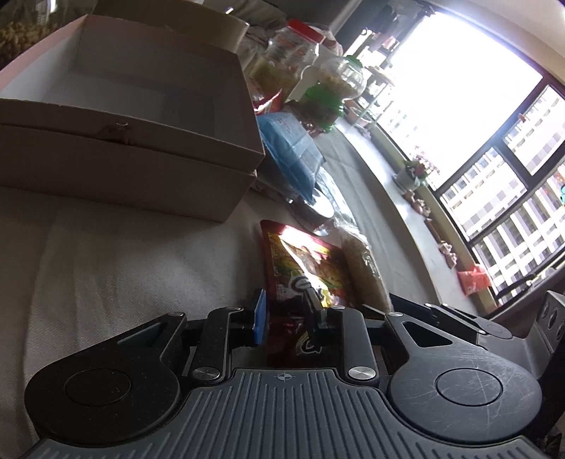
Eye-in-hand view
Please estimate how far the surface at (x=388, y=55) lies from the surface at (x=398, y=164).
1.39m
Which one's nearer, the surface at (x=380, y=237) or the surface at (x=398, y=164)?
the surface at (x=380, y=237)
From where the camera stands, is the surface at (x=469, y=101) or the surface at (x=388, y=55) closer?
the surface at (x=469, y=101)
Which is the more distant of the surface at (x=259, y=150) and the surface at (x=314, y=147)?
the surface at (x=314, y=147)
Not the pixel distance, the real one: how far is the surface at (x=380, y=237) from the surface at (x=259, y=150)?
0.23m
